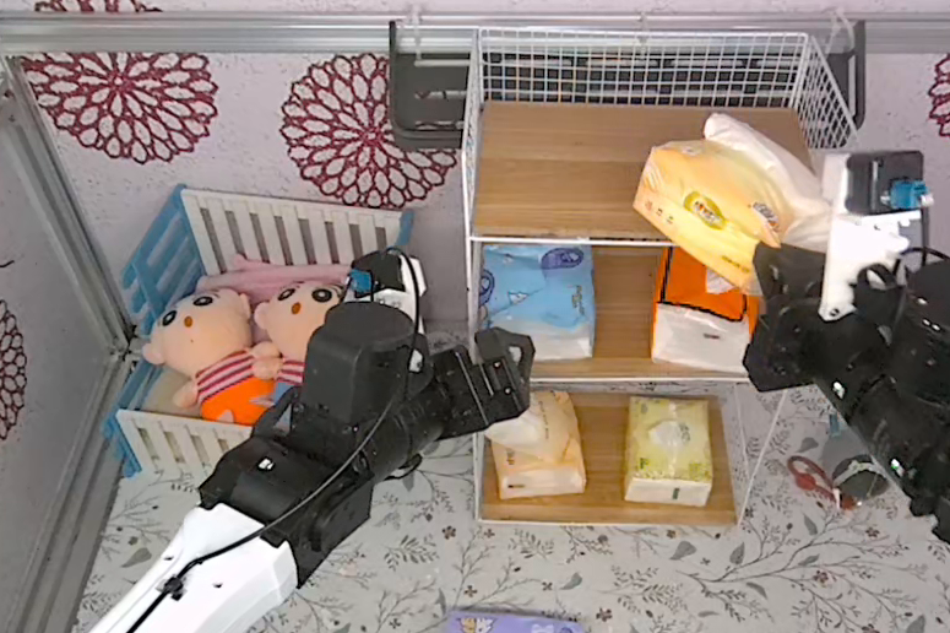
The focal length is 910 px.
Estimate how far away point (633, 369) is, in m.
0.861
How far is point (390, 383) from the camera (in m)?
0.571
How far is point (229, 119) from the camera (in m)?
1.049
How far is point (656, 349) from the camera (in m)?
0.851
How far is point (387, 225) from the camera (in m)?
1.073
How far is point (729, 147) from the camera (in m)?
0.647
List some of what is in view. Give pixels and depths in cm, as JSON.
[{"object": "orange tissue pack", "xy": [688, 330], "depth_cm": 80.7}, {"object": "yellow tissue pack", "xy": [731, 193], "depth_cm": 61.3}, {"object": "green tissue pack bottom shelf", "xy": [669, 441], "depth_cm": 103.2}, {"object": "white wire three-tier shelf", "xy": [634, 191], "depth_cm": 67.8}, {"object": "blue white toy crib", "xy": [239, 227], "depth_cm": 112.0}, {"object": "beige tissue pack bottom shelf", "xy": [538, 453], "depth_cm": 103.1}]
